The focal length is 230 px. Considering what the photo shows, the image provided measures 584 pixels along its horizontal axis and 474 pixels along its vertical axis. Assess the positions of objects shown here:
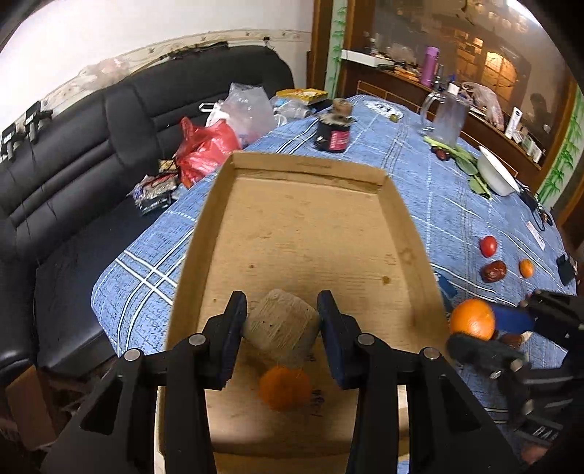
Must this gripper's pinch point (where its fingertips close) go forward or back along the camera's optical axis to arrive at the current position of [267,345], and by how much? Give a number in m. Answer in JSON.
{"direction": "back", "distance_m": 0.043}

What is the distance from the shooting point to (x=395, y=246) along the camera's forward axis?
0.230 meters

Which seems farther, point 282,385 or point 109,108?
point 109,108

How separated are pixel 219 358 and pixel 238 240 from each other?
0.152m

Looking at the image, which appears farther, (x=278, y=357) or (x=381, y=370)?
(x=278, y=357)

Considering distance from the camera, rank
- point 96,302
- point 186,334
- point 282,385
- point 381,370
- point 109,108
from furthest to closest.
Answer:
point 109,108 > point 96,302 > point 186,334 > point 282,385 > point 381,370

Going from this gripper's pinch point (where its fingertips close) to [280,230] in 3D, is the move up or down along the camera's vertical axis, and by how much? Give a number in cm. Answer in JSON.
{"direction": "up", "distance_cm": 4.3}

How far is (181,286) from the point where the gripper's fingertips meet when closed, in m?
0.071

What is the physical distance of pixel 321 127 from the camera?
12.89 inches

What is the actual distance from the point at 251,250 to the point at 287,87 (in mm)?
1308

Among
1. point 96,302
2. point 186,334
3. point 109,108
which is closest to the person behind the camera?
point 186,334

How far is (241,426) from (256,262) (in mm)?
139

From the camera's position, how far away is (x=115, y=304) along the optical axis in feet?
0.539

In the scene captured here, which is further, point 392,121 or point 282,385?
point 392,121

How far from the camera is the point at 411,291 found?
191mm

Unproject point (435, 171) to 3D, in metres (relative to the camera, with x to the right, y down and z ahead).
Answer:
(0.301, -0.133, 0.349)

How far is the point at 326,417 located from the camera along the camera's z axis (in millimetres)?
122

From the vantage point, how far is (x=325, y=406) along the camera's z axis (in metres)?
0.127

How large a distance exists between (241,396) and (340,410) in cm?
7.3

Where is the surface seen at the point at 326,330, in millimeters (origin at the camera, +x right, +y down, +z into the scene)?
(20, 41, 94)

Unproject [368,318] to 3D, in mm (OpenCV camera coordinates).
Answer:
(75, 68, 174)

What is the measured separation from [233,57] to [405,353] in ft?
4.146

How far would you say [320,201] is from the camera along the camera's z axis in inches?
10.26

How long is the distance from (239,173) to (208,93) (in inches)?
34.31

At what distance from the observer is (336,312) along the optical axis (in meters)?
0.096

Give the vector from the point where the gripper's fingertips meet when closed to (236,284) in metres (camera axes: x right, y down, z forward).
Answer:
(-0.038, 0.004, 0.055)

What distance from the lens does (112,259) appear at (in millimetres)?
584
